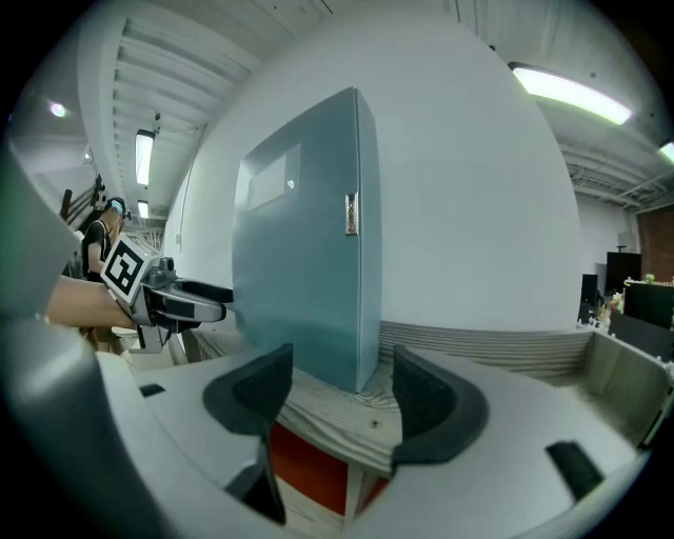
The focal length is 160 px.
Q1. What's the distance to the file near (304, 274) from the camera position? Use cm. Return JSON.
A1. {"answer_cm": 14.3}

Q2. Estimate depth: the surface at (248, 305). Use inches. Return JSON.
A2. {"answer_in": 8.4}

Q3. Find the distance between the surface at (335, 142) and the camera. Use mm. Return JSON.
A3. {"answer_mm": 135}

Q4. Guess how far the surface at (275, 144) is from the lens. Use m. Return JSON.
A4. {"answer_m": 0.171}

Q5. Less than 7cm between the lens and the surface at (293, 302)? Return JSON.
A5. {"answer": false}

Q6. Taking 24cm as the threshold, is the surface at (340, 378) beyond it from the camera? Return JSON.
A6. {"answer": false}

